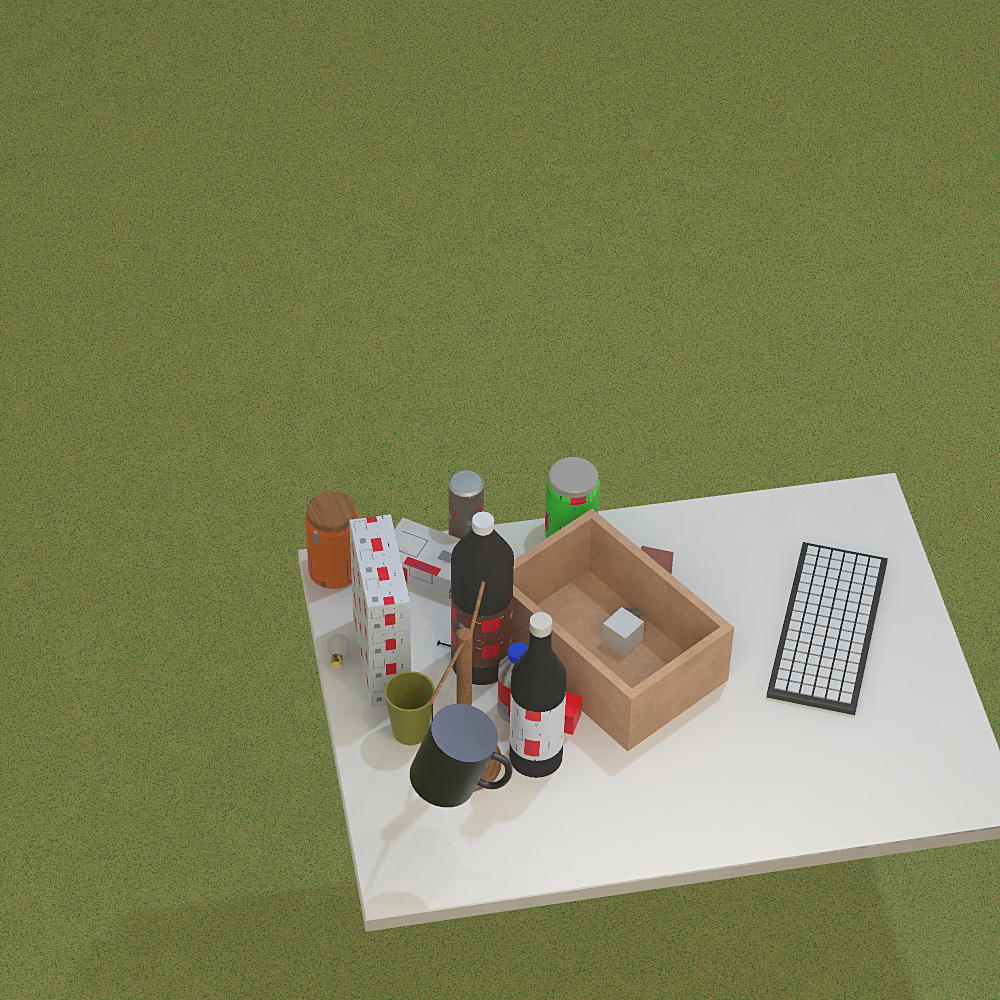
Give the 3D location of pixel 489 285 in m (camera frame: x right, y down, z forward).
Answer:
(-0.022, -0.440, 5.826)

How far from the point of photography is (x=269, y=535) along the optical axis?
5.359 metres

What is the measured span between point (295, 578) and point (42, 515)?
0.510 m

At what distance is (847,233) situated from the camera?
594.6cm

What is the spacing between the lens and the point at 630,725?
4000mm

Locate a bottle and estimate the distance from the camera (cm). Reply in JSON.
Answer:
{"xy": [537, 704], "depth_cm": 388.6}

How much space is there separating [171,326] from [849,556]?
76.06 inches

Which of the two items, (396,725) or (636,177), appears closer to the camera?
(396,725)

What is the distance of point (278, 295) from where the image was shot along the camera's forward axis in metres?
5.798

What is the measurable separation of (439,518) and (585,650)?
1412mm

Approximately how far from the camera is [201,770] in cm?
498.7

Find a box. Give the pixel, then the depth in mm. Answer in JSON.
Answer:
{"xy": [379, 603], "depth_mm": 3930}

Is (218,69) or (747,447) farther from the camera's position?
(218,69)

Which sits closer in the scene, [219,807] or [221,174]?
[219,807]

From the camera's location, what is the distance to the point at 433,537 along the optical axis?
4.255m

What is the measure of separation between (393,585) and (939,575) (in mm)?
1672

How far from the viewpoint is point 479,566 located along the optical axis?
394.1cm

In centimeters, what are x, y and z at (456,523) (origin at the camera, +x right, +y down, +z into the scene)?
(-6.5, 3.5, 424.3)

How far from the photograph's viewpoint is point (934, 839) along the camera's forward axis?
395.6cm
